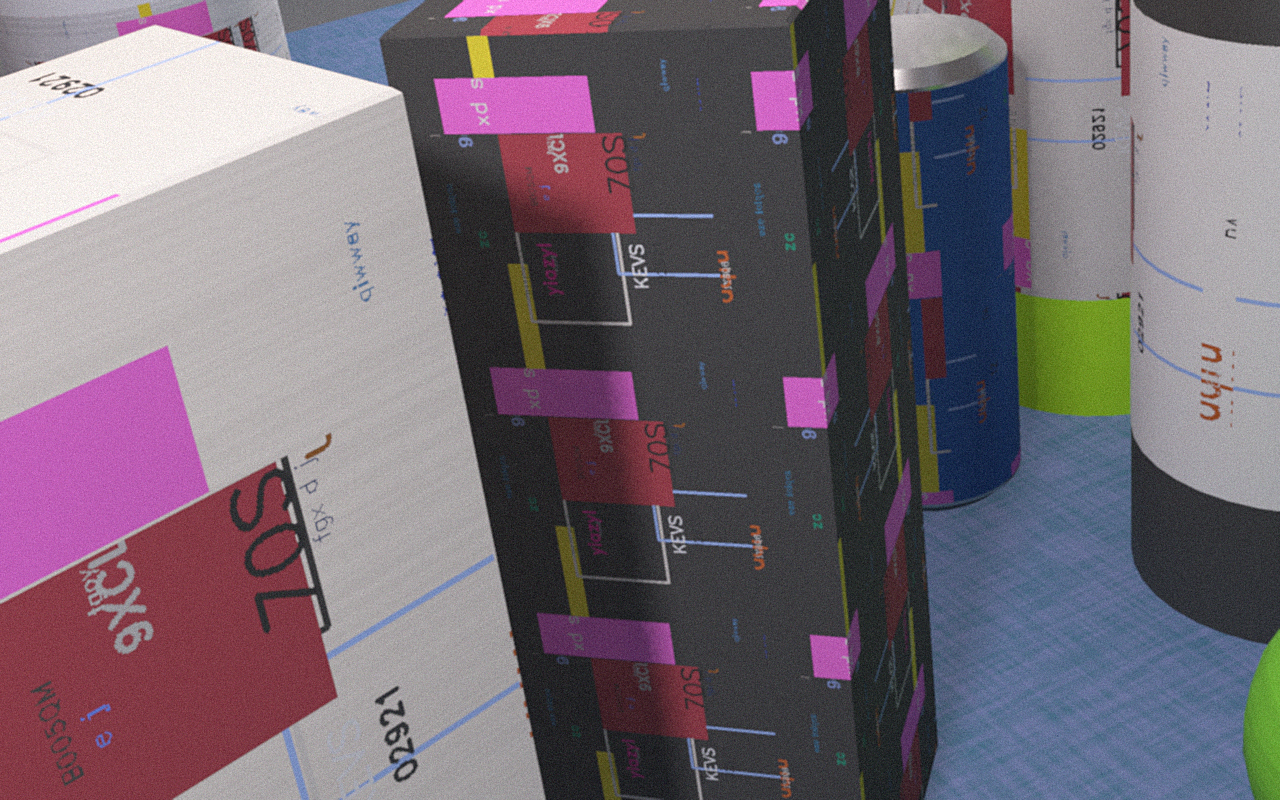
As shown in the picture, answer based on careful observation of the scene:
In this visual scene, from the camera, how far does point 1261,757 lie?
35.6cm

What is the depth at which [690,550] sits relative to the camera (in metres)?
0.332

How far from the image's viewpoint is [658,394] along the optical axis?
31.7 cm

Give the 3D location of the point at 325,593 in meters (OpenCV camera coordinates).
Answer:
(-0.042, 0.026, 0.239)

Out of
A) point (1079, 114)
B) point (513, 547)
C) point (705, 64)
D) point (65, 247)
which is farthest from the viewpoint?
point (1079, 114)

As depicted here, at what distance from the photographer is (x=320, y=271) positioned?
224 mm

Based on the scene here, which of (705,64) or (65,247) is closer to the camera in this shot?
(65,247)

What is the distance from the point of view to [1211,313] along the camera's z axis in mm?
419

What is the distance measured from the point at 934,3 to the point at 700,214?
0.498 meters

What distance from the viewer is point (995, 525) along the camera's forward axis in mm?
514

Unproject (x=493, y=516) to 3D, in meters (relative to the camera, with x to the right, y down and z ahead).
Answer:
(-0.028, 0.022, 0.342)

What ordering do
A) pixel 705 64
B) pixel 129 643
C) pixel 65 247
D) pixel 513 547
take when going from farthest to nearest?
pixel 513 547 > pixel 705 64 > pixel 129 643 > pixel 65 247

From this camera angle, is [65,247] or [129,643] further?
[129,643]

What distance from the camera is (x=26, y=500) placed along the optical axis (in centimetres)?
20.5

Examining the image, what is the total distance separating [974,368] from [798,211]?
22.0 cm

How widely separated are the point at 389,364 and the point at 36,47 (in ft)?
1.164

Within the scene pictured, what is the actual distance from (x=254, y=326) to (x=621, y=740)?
0.166m

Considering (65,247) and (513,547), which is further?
(513,547)

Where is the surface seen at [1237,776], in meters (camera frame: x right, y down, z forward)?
(0.136, 0.086, 0.413)

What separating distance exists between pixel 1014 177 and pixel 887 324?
0.193m

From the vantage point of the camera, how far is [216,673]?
0.756 feet

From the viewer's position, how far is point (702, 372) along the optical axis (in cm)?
31.2

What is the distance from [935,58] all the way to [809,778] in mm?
201
